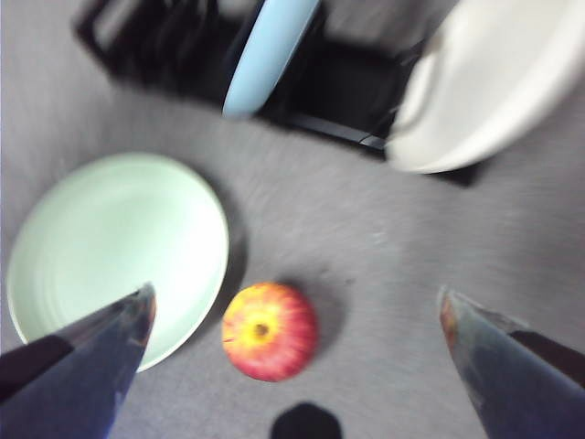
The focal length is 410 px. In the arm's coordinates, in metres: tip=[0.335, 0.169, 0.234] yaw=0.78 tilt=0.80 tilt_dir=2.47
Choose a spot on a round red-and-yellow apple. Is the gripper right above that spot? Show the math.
Round red-and-yellow apple: pixel (271, 333)
Where the gripper would land: (327, 360)
Error right in the image ≈ -0.036 m
Error up in the image ≈ 0.012 m
Image right, in the arm's axes = (cos(yaw), sin(yaw)) = (cos(0.78), sin(0.78)) = (0.711, 0.703)
Image up, in the arm's axes = (-sin(yaw), cos(yaw)) = (-0.703, 0.711)
Move = error right × image right + error up × image up = -0.036 × (0.711, 0.703) + 0.012 × (-0.703, 0.711) = (-0.034, -0.017) m
Goal = tip + move = (0.335, 0.169) + (-0.034, -0.017) = (0.301, 0.152) m
Distance to move = √((-0.034)² + (-0.017)²) = 0.038 m
Lined up (within 0.02 m)? 0.038 ≥ 0.02, so no
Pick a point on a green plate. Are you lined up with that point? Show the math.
Green plate: pixel (132, 219)
Where the gripper would land: (327, 360)
Error right in the image ≈ -0.181 m
Error up in the image ≈ 0.124 m
Image right, in the arm's axes = (cos(yaw), sin(yaw)) = (cos(0.78), sin(0.78)) = (0.711, 0.703)
Image up, in the arm's axes = (-sin(yaw), cos(yaw)) = (-0.703, 0.711)
Move = error right × image right + error up × image up = -0.181 × (0.711, 0.703) + 0.124 × (-0.703, 0.711) = (-0.216, -0.039) m
Goal = tip + move = (0.335, 0.169) + (-0.216, -0.039) = (0.119, 0.130) m
Distance to move = √((-0.216)² + (-0.039)²) = 0.219 m
Lined up (within 0.02 m)? 0.219 ≥ 0.02, so no
